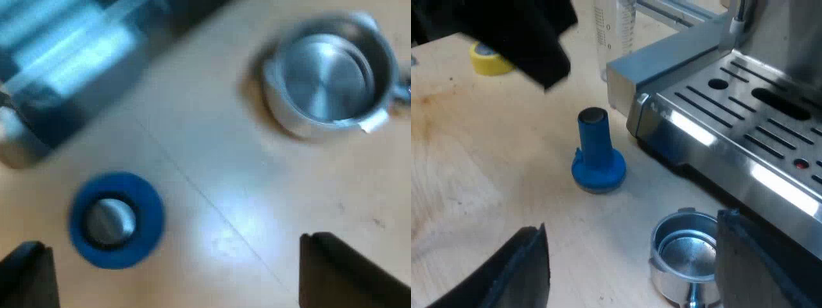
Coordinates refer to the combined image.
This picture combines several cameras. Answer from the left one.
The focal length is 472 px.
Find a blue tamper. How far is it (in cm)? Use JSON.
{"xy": [116, 221], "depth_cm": 25.2}
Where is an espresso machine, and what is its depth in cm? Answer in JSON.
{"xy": [44, 55], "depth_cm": 21.1}
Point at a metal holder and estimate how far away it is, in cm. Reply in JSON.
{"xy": [329, 74], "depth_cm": 25.2}
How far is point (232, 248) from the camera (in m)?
0.260
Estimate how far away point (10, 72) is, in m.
0.209
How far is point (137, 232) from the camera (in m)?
0.252
